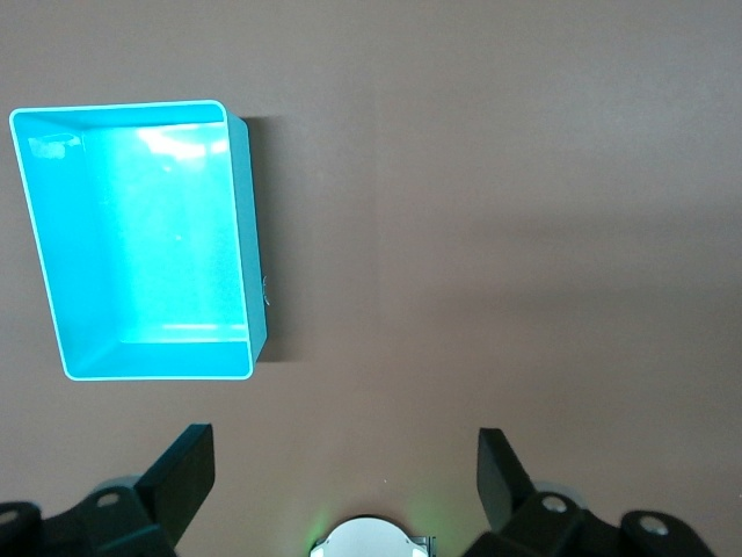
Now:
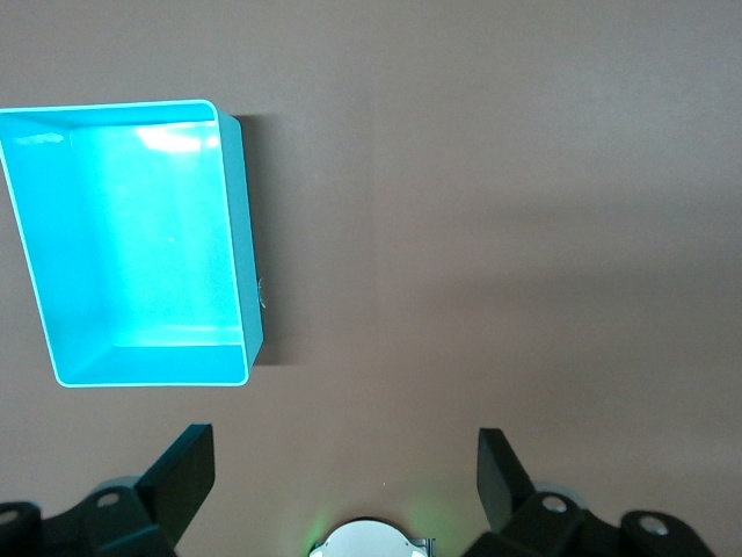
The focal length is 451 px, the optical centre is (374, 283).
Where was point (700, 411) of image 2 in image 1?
[698, 409]
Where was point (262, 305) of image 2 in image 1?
[266, 302]
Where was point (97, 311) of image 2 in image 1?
[106, 308]
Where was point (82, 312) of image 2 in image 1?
[91, 309]
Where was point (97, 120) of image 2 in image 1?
[110, 121]
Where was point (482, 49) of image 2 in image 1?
[481, 54]
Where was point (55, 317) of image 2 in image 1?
[65, 312]
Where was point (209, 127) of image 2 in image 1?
[218, 128]
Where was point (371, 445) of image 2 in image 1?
[372, 442]
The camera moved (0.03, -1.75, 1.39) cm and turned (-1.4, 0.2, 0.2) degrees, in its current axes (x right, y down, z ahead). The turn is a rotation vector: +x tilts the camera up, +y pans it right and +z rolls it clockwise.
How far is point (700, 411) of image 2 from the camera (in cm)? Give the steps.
In image 1: (698, 409)
Lens distortion: small
Without the rotation = (698, 409) rotated by (1.4, -0.2, -0.2) degrees = (694, 396)
Parallax in y = 396 − 411 = -15 px
Pixels from centre = 396 − 283 = 113 px
Depth = (focal length × move down − pixels from centre × move ahead) ÷ parallax = (451 × (-1.75) − 113 × 1.39) ÷ (-15) = (-789.25 − 157.07) ÷ (-15) = -946.32 ÷ (-15) = 63.1 cm
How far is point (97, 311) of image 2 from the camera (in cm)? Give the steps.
In image 1: (106, 308)
Lens distortion: small
Without the rotation = (106, 308) rotated by (1.4, -0.2, -0.2) degrees = (104, 298)
Parallax in y = 298 − 311 = -13 px
Pixels from centre = 298 − 283 = 15 px
Depth = (focal length × move down − pixels from centre × move ahead) ÷ parallax = (451 × (-1.75) − 15 × 1.39) ÷ (-13) = (-789.25 − 20.85) ÷ (-13) = -810.1 ÷ (-13) = 62.3 cm
